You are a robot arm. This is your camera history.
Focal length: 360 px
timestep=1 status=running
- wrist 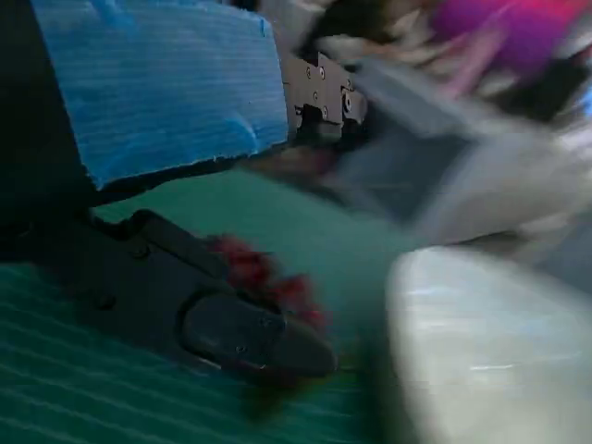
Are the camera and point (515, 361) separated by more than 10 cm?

Yes

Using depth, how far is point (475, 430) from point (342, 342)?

9.9 cm

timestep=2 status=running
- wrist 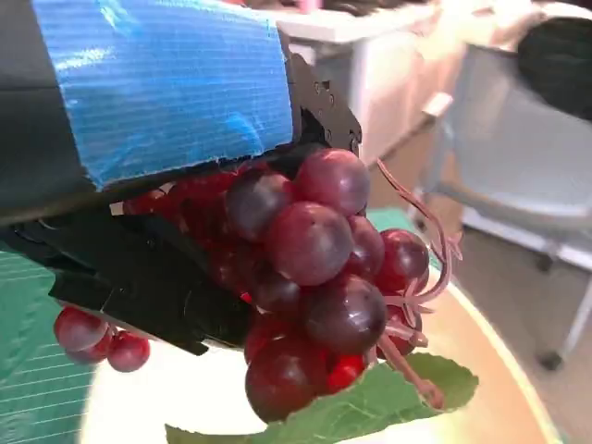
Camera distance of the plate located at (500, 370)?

22.1 cm

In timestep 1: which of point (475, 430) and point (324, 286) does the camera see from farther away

Point (324, 286)

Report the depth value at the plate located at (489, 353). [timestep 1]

29.7 cm

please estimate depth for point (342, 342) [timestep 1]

25.0 cm

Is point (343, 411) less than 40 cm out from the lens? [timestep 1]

Yes

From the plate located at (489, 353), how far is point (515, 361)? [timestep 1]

2.6 cm

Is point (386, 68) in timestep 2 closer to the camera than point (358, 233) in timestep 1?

No

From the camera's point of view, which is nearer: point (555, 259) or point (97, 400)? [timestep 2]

Point (97, 400)

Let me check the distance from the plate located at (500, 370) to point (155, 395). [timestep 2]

21.4 cm

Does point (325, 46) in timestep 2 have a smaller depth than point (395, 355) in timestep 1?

No

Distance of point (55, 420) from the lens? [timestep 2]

23.2 cm

